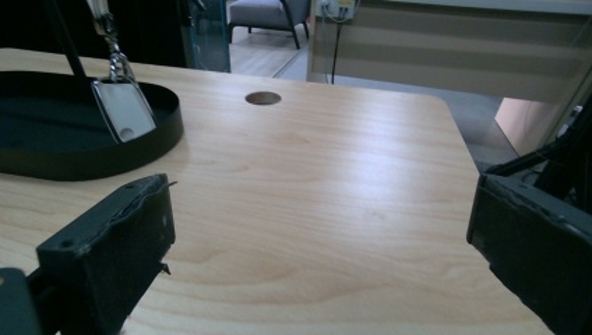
**Question:** Depth reading at pixel (468, 87)? No need to be exact. Reply in plain English.
**Answer:** 1.29 metres, roughly.

**Question:** how far between pixel (372, 176) and pixel (346, 109)
No need to be exact. Reply in plain English.
**Answer:** The distance is about 0.15 metres.

**Question:** Estimate the distance from the camera to pixel (397, 288). No need to be exact. Reply in plain English.
**Answer:** About 0.19 metres from the camera.

**Question:** what is distance between pixel (374, 60) and pixel (397, 288)
No need to be exact. Reply in plain English.
**Answer:** Just about 1.33 metres.

